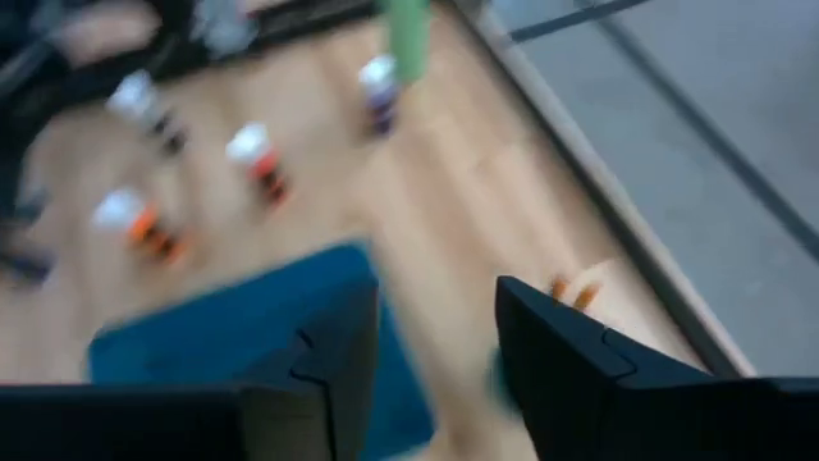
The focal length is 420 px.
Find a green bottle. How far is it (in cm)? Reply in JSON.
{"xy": [407, 62], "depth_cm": 52.2}
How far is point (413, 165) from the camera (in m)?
0.50
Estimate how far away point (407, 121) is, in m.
0.52
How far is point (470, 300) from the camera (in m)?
0.42
